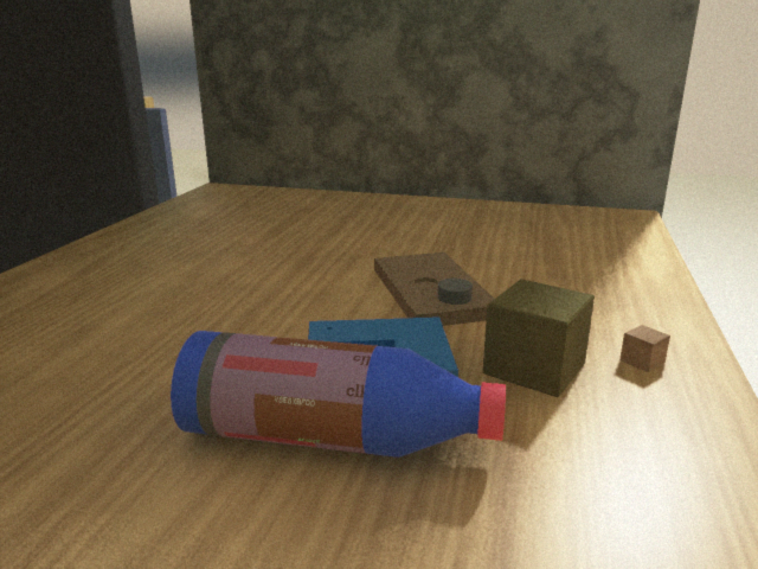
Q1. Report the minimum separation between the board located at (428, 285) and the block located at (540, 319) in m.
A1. approx. 0.043 m

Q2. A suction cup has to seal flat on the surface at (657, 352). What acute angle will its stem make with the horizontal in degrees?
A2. approx. 1°

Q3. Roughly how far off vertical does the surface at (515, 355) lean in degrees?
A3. approx. 0°

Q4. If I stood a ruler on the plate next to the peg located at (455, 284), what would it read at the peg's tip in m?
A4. approx. 0.012 m

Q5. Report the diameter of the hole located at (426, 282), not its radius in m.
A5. approx. 0.022 m

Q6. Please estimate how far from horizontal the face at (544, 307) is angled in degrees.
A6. approx. 0°

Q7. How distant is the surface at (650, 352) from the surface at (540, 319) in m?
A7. approx. 0.095 m

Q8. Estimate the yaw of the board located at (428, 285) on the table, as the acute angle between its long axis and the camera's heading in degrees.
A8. approx. 14°

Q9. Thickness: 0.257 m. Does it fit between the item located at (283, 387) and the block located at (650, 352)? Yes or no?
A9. no

